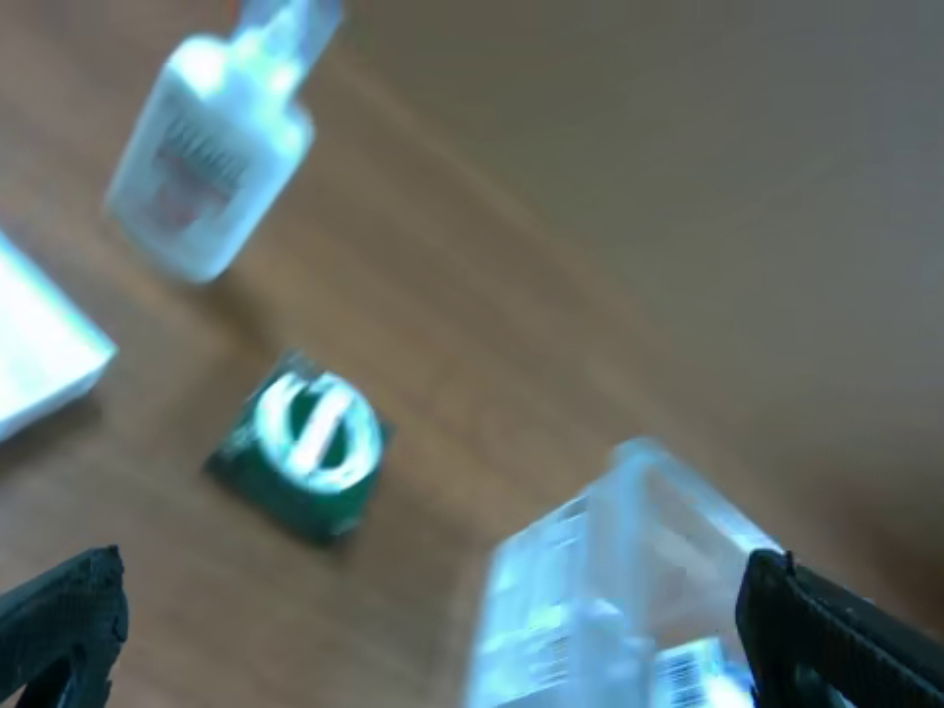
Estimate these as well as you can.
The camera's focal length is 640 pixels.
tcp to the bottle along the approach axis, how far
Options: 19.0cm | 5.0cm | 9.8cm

19.0cm

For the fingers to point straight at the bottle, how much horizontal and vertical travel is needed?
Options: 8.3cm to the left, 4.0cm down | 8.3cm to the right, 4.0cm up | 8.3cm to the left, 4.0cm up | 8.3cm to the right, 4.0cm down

8.3cm to the left, 4.0cm up

